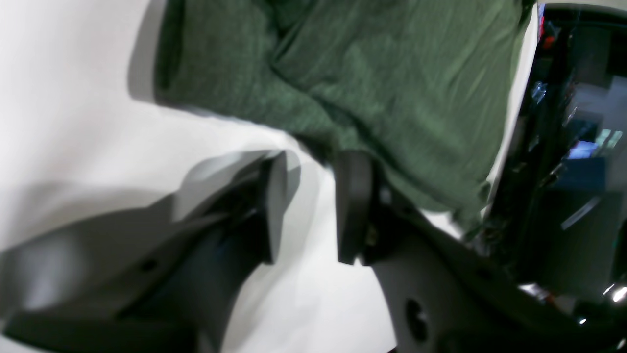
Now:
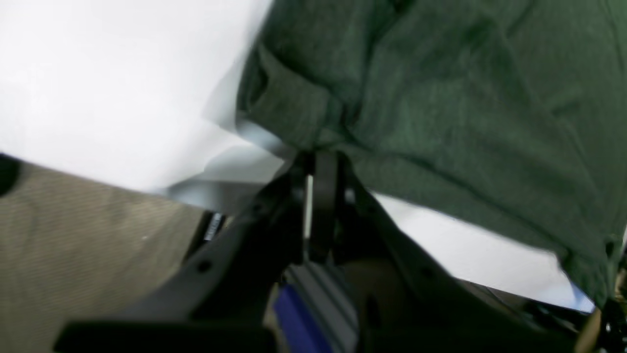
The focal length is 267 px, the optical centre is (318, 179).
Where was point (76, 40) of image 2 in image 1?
out of view
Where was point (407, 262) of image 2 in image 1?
on the gripper
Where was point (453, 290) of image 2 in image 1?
on the gripper
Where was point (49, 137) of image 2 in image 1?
out of view
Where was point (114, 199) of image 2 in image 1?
out of view
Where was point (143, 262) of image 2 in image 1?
out of view
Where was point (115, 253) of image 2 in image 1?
out of view
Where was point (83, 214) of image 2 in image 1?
out of view
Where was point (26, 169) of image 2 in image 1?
out of view
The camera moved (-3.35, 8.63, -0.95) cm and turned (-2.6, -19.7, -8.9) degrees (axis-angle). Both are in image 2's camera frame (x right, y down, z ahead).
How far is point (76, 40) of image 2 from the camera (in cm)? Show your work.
Match in image 1: out of view, so can't triangulate
Estimated depth ≈ 8.2 cm
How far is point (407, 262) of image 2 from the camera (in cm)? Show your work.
Match in image 1: it moves with the camera, so can't triangulate
Estimated depth ≈ 6.5 cm
